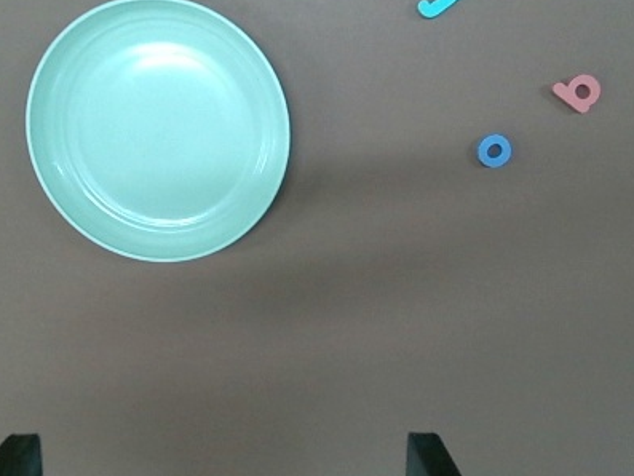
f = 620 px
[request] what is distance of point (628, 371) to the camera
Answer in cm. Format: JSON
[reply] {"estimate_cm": 54.2}
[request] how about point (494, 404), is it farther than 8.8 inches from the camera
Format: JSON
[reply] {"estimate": true}
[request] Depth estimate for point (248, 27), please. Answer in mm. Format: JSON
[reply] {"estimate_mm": 452}
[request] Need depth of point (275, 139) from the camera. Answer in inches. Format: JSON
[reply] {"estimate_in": 18.0}
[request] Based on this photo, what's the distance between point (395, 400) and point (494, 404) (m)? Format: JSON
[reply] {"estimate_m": 0.084}
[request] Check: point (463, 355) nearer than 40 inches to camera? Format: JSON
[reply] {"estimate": true}
